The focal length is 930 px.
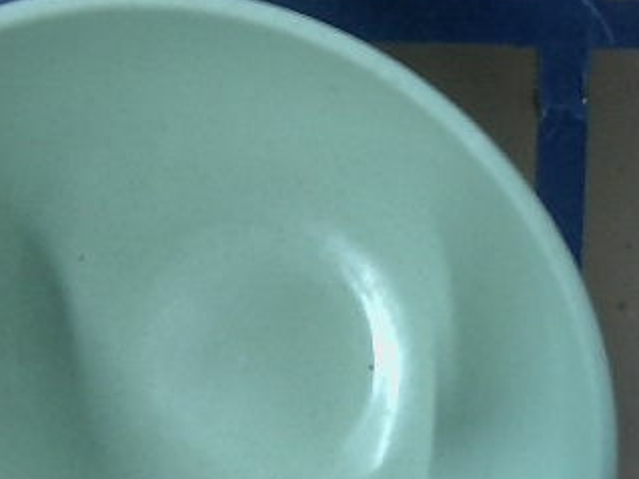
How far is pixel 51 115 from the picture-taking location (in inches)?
6.30

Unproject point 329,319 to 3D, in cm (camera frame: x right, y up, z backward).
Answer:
(0.2, -1.6, -18.7)

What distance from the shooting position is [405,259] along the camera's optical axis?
0.174 metres

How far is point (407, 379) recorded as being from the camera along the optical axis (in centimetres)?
18.5

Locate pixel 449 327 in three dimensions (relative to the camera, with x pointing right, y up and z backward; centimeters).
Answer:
(2.4, -1.7, -17.3)

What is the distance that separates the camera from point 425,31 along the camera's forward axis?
180 millimetres

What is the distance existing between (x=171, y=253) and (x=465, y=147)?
0.082m

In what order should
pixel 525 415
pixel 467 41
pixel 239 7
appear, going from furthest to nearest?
pixel 467 41
pixel 525 415
pixel 239 7

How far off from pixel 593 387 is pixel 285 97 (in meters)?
0.065

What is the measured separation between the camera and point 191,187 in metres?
0.183

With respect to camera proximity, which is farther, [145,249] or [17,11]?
[145,249]

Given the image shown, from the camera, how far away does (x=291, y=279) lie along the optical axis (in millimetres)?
187

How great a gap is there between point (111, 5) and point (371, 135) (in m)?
0.042

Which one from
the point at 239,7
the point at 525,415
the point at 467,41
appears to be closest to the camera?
the point at 239,7

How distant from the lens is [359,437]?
189 millimetres

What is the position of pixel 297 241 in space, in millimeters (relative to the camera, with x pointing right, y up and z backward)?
(-4, 0, -185)

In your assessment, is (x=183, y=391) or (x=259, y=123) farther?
(x=183, y=391)

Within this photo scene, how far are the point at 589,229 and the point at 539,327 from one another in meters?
0.049

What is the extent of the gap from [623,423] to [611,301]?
2.6 centimetres

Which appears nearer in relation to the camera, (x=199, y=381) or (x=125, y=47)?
(x=125, y=47)

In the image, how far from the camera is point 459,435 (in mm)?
176

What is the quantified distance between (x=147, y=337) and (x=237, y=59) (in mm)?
74

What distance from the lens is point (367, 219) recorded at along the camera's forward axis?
6.84 inches
